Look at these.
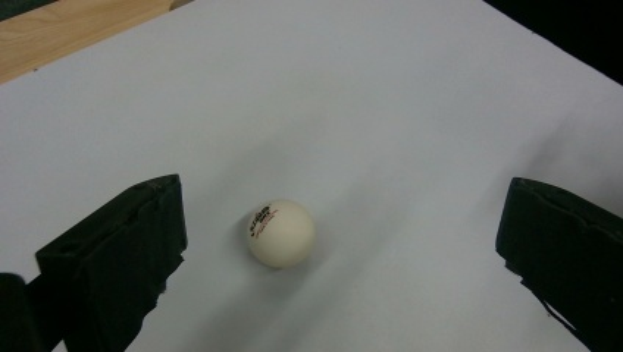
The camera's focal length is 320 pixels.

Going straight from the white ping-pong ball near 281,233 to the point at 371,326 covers 0.081 m.
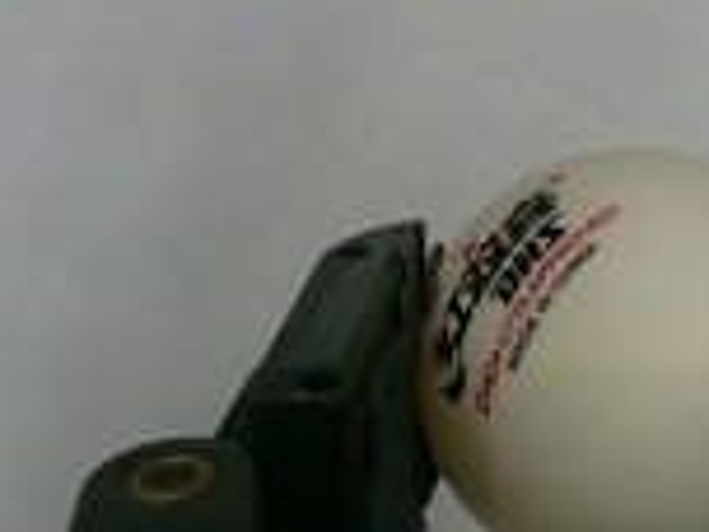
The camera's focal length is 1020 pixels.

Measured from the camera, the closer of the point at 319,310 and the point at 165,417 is the point at 319,310.
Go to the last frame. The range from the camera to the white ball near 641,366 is 0.068 m.
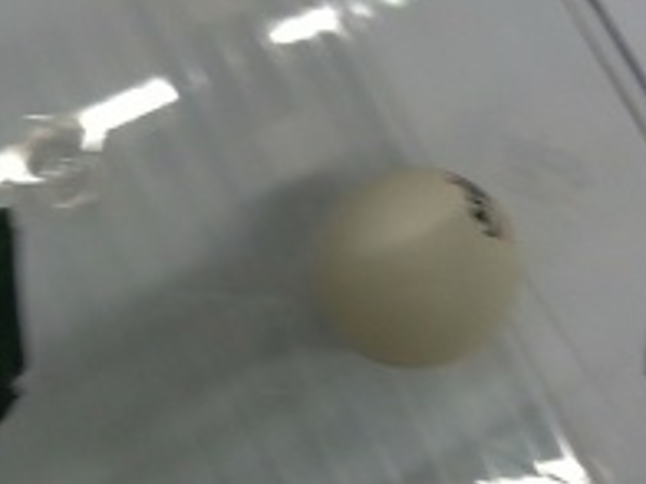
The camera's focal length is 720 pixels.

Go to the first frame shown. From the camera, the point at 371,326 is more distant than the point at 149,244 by 0.121 m.
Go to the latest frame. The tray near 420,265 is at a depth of 0.141 m.
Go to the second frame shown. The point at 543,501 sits 0.072 m from the camera.
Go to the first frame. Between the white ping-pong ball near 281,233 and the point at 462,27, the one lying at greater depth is the point at 462,27.
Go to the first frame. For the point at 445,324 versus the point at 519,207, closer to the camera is the point at 519,207.
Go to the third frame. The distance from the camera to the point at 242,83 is 0.170 m.
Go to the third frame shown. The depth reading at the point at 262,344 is 0.163 m.
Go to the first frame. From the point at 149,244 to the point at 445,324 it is 0.191 m.
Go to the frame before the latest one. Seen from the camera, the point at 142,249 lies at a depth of 0.221 m.
